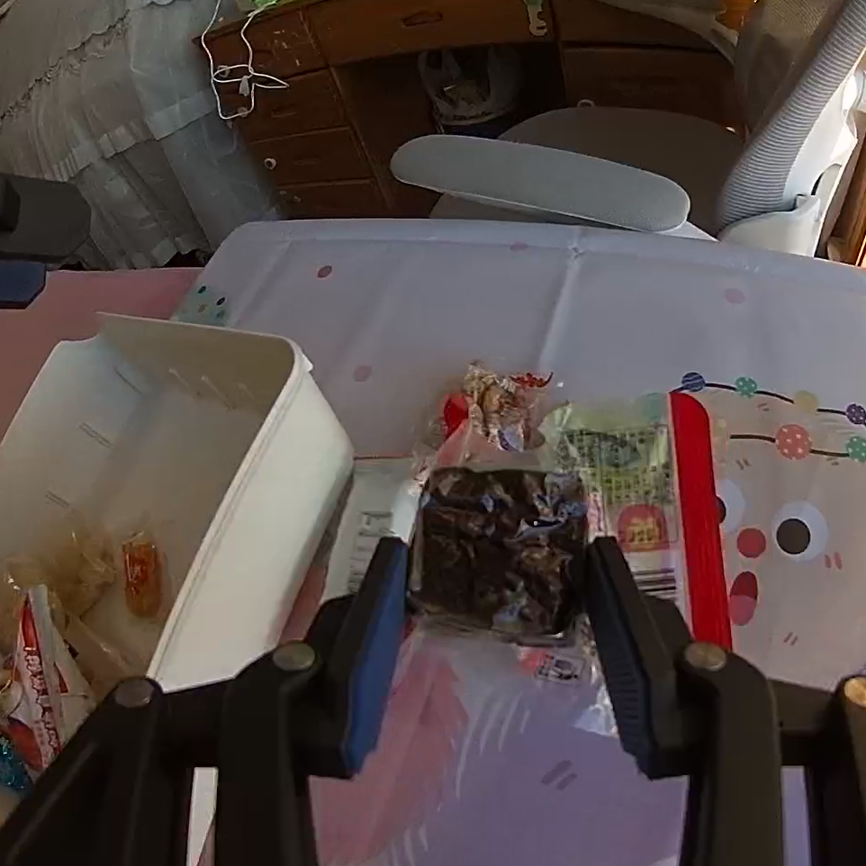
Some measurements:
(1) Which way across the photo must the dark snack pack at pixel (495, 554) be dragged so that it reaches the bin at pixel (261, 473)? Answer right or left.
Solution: left
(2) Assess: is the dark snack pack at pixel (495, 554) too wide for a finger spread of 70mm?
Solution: no
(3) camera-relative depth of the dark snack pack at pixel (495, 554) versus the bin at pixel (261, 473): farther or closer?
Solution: closer
